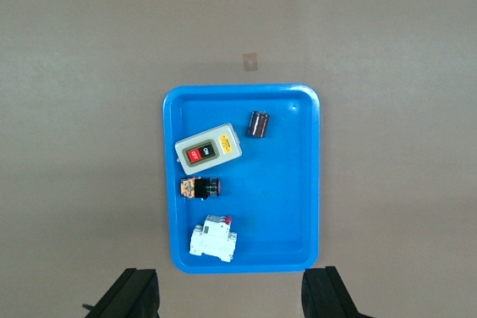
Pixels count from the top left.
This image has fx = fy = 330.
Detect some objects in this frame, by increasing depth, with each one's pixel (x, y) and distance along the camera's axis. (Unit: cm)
1. dark cylindrical capacitor: [259, 122], 55.8 cm
2. dark cylindrical capacitor: [204, 188], 56.8 cm
3. white circuit breaker: [215, 238], 57.2 cm
4. blue plastic tray: [271, 193], 60.0 cm

